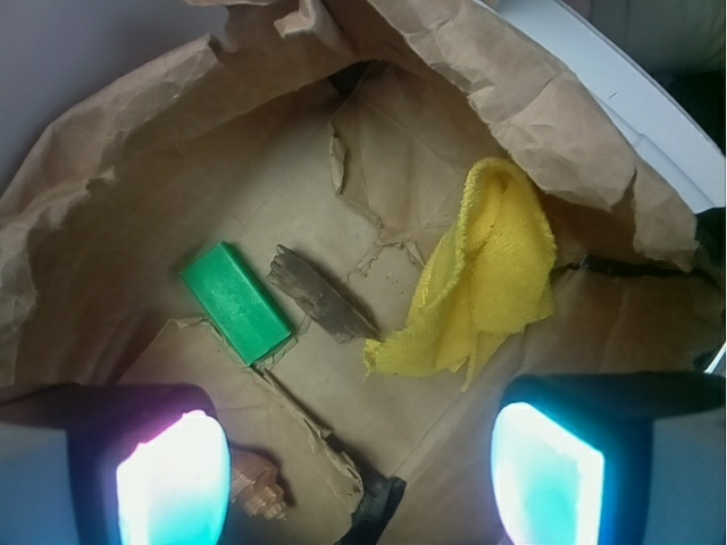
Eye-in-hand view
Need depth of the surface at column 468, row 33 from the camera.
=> Roughly 92 mm
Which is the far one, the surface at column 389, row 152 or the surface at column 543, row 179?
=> The surface at column 389, row 152
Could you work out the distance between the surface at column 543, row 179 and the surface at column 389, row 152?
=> Roughly 107 mm
